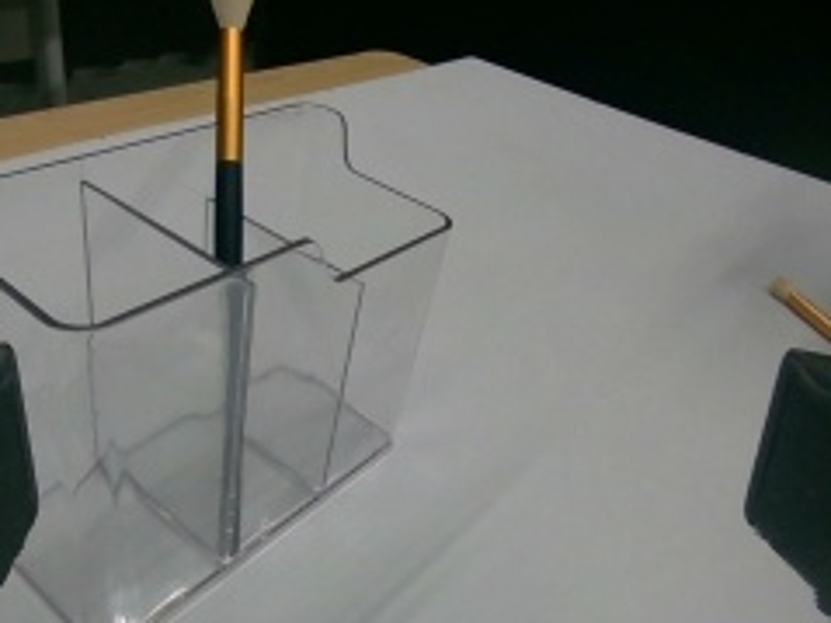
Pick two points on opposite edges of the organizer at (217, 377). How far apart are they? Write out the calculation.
Physical size ≈ 11.7 cm
Edge pixels: (148, 141), (280, 530)
Size in the image = √((280 - 148)² + (530 - 141)²) = 411 px
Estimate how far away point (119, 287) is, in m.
0.19
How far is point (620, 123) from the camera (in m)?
0.60
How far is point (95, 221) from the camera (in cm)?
18.9
